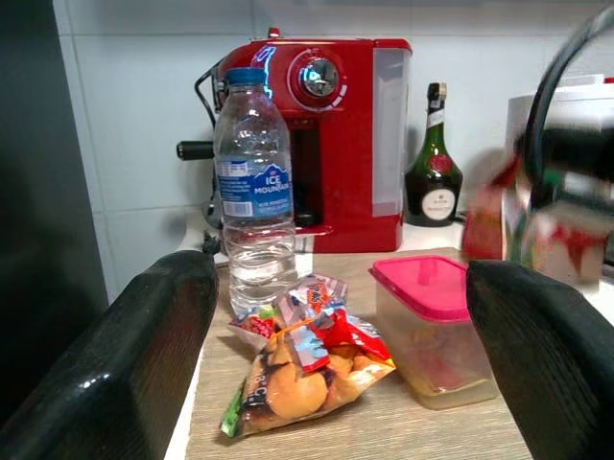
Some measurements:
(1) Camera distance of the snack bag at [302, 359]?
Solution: 22.1 centimetres
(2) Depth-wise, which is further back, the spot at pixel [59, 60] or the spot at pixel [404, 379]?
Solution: the spot at pixel [59, 60]
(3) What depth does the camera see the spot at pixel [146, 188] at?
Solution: 66.9 centimetres
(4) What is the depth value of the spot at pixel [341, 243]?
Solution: 53.0 centimetres
